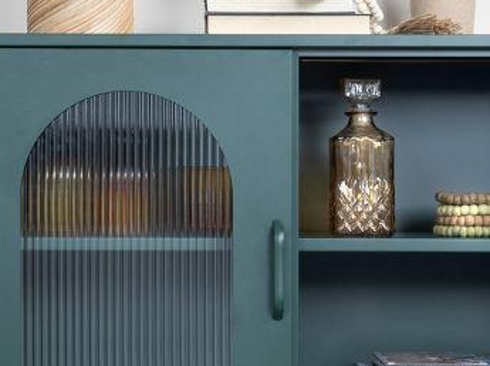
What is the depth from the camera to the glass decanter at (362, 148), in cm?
220.9
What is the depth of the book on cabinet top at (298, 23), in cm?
210.7
